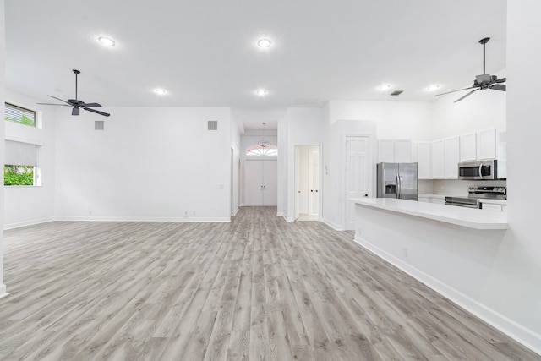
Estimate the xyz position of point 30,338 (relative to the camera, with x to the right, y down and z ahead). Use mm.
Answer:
(-1785, 1173, 1758)

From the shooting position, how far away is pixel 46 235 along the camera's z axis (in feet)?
16.6

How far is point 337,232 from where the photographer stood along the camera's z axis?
548 cm

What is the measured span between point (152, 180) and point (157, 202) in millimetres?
670

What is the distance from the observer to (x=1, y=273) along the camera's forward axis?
7.79 ft

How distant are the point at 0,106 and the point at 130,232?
140 inches

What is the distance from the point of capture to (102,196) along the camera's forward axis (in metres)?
6.95

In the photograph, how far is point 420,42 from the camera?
12.3ft

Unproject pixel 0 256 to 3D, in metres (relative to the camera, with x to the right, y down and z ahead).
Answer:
(-2.69, 0.76, 2.36)

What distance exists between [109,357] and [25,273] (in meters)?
2.48

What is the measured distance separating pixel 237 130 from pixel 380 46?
6354mm

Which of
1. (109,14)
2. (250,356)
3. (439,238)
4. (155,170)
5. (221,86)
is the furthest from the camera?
(155,170)

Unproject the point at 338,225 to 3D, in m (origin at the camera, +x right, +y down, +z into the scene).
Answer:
(1.67, 1.10, 5.80)

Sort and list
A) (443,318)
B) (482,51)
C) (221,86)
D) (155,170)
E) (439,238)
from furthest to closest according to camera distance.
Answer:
1. (155,170)
2. (221,86)
3. (482,51)
4. (439,238)
5. (443,318)

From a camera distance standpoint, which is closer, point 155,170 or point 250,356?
point 250,356

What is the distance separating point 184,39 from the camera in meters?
3.67

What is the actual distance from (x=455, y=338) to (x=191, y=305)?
219 centimetres

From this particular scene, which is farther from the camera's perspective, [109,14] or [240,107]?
[240,107]

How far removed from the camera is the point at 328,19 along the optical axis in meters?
3.21

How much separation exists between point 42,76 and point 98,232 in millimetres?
3510

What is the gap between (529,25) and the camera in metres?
1.73

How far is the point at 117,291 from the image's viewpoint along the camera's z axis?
2.54 metres

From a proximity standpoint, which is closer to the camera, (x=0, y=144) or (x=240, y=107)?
(x=0, y=144)
